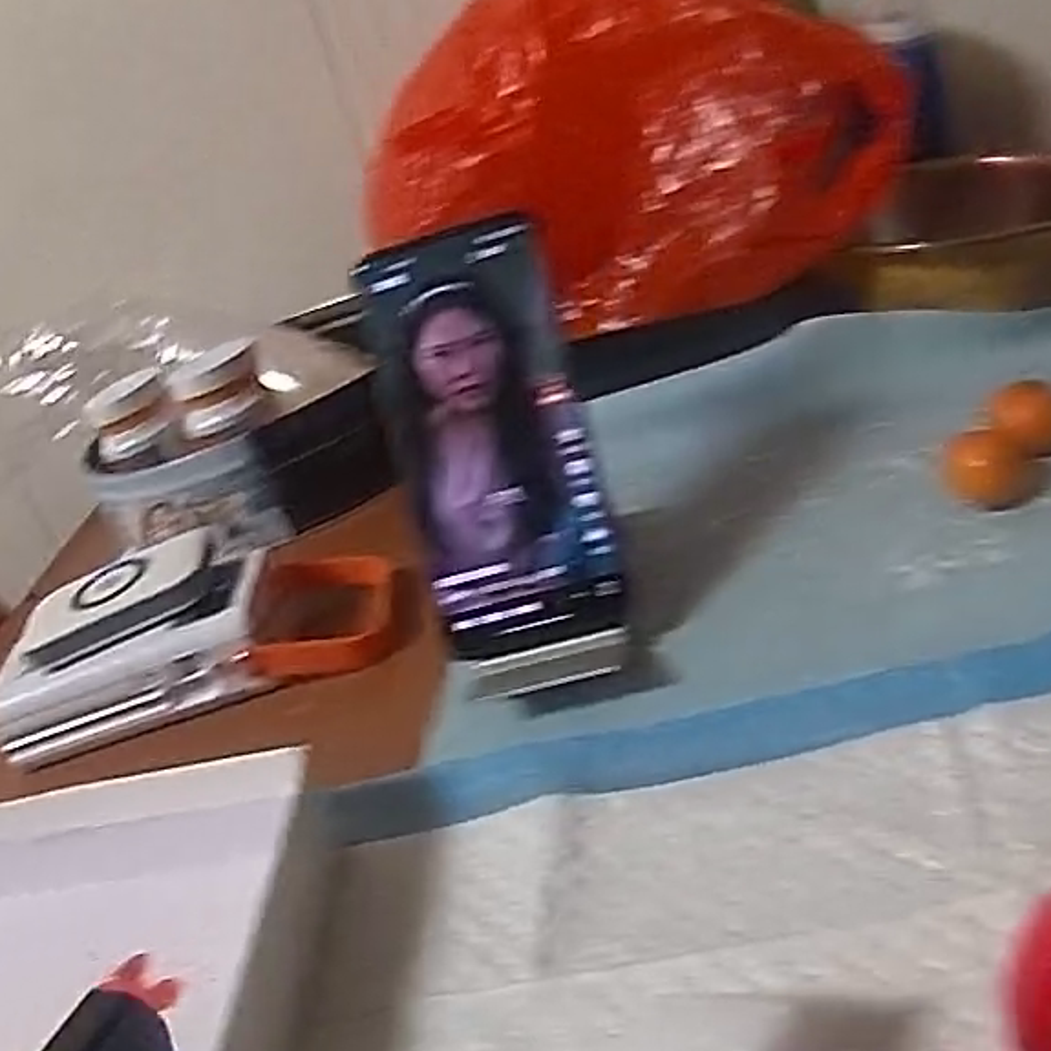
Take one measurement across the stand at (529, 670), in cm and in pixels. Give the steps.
Physical size ≈ 6.4 cm
Endpoints: (468, 686), (633, 645)
Size in the image = √((633 − 468)² + (686 − 645)²) = 170 px
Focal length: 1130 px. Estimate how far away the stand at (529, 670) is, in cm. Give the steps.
Distance from the camera = focal length × physical size ÷ size in the image = 1130 × 6.4 ÷ 170 = 42.5 cm
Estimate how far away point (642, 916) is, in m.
0.317
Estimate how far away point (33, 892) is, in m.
0.398
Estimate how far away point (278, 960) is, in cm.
31.2
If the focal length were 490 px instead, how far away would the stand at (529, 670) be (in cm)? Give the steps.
Distance from the camera = focal length × physical size ÷ size in the image = 490 × 6.4 ÷ 170 = 18.4 cm
